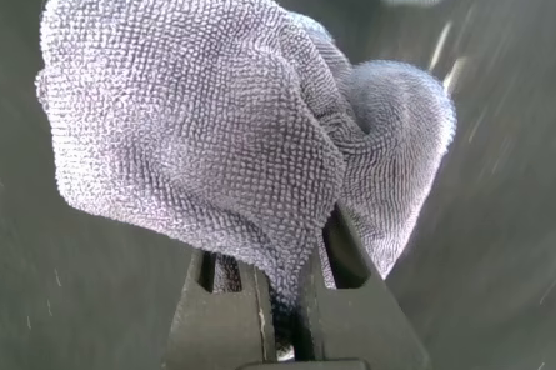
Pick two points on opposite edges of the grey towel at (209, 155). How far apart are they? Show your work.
Actual span ≈ 5.6 cm
Endpoints: (173, 238), (277, 5)
Span in the image = √((277 − 173)² + (238 − 5)²) = 255 px
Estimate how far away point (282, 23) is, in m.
0.091
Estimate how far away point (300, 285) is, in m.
0.082
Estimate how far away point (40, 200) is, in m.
0.178
